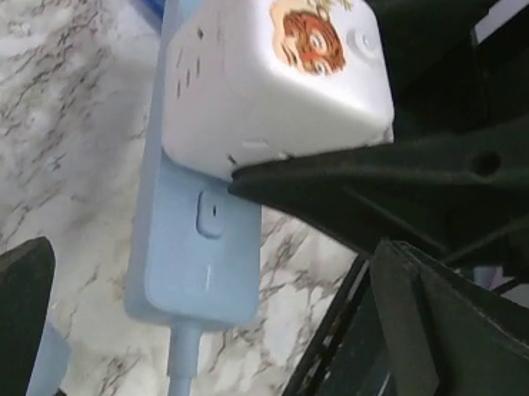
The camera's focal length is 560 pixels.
| approach-axis distance from fingertips to the white cube | 4.0 centimetres |
| the white cube lateral side vs the fingertips | right |
| the pale blue power strip lateral offset from jaws | left 0.9 centimetres |
| forward distance from the fingertips along the gripper's axis to the pale blue power strip | 2.0 centimetres |
